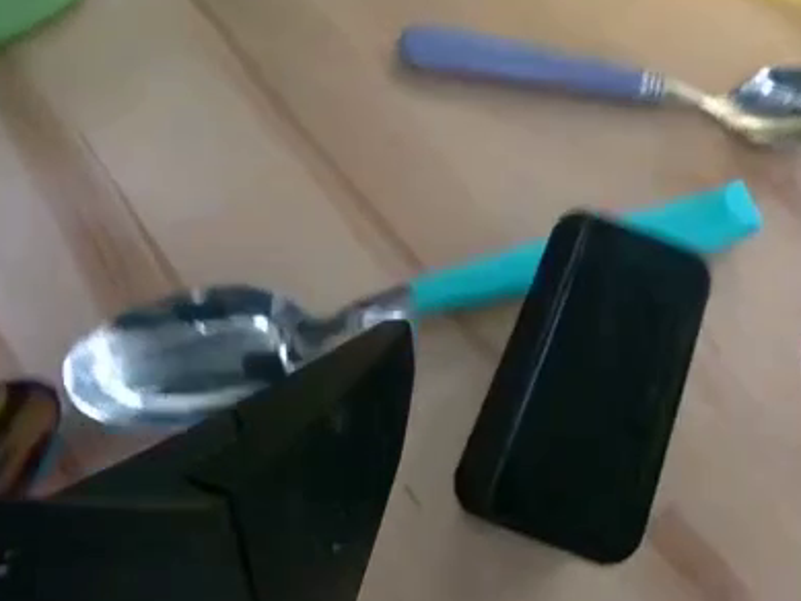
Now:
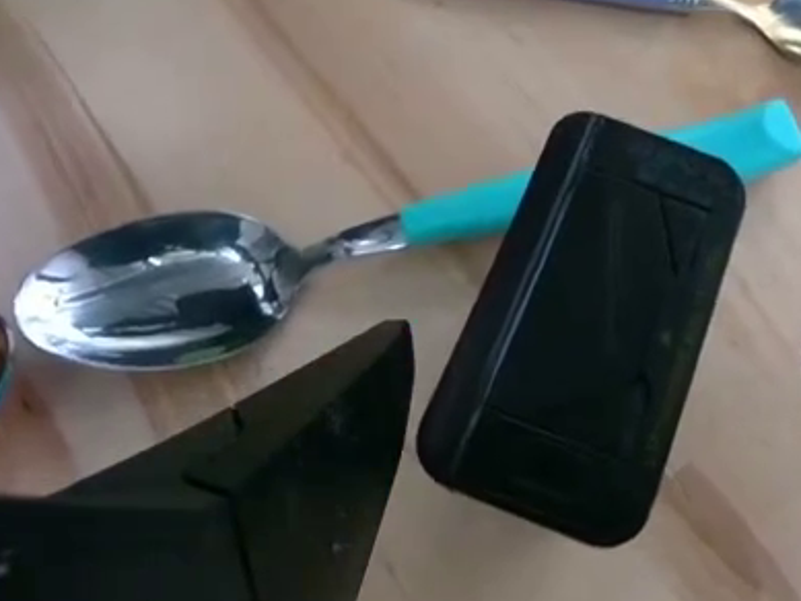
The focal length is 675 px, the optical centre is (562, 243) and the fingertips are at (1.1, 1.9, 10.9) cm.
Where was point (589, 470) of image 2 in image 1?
[595, 502]
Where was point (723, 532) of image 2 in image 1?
[701, 565]
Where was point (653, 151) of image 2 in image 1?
[638, 244]
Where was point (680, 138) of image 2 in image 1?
[657, 225]
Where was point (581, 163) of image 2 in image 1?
[579, 255]
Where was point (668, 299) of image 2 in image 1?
[653, 361]
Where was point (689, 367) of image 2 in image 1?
[670, 418]
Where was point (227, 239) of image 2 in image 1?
[256, 310]
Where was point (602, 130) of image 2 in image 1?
[594, 229]
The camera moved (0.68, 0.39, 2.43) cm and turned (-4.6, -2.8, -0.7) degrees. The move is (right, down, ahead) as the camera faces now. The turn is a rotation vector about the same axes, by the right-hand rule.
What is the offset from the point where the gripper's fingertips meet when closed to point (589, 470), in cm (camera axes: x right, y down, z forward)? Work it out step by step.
Match in image 1: (595, 502)
Lens distortion: small
With the camera's turn undone = (595, 502) rotated by (4.6, 2.8, 0.7) degrees = (624, 443)
Shift in x = 624 − 589 = 35 px
Pixels from centre = 624 − 562 = 62 px
Depth = (focal length × move right − pixels from centre × move ahead) ÷ shift = (675 × 0.68 − 62 × 2.43) ÷ 35 = (459 − 150.66) ÷ 35 = 308.34 ÷ 35 = 8.8 cm
Right of the camera = (x − centre x) × depth ÷ focal length = (589 − 562) × 8.8 ÷ 675 = 0.4 cm
Down from the camera = (y − centre y) × depth ÷ focal length = (470 − 243) × 8.8 ÷ 675 = 3.0 cm
Offset = (right, down, depth) − fingertips = (0.4, 3.0, 8.8) − (1.1, 1.9, 10.9) = (-0.7, 1.1, -2.1) cm
If I closed now, would that point be between the fingertips? yes
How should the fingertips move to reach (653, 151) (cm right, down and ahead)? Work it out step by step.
Match in image 1: (638, 244)
Lens distortion: small
With the camera's turn undone = (638, 244) rotated by (4.6, 2.8, 0.7) degrees = (672, 191)
Shift in y = 191 − 151 = 40 px
Pixels from centre = 191 − 243 = -52 px
Depth = (focal length × move down − pixels from centre × move ahead) ÷ shift = (675 × 0.39 − (-52) × 2.43) ÷ 40 = (263.25 − (-126.36)) ÷ 40 = 389.61 ÷ 40 = 9.7 cm
Right of the camera = (x − centre x) × depth ÷ focal length = (653 − 562) × 9.7 ÷ 675 = 1.3 cm
Down from the camera = (y − centre y) × depth ÷ focal length = (151 − 243) × 9.7 ÷ 675 = -1.3 cm
Offset = (right, down, depth) − fingertips = (1.3, -1.3, 9.7) − (1.1, 1.9, 10.9) = (0.2, -3.2, -1.2) cm
If I closed now, would that point be between the fingertips? no
